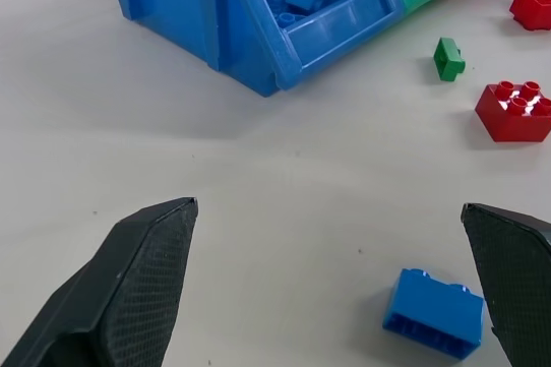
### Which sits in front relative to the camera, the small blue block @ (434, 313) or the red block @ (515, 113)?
Weighing the small blue block @ (434, 313) against the red block @ (515, 113) for camera distance, the nearer is the small blue block.

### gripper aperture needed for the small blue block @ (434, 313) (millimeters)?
The width of the small blue block @ (434, 313) is 23 mm.

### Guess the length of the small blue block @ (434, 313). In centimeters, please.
Taking its longest dimension, the small blue block @ (434, 313) measures about 3 cm.

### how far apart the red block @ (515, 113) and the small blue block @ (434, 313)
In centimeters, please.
The direct distance between the red block @ (515, 113) and the small blue block @ (434, 313) works out to 13 cm.

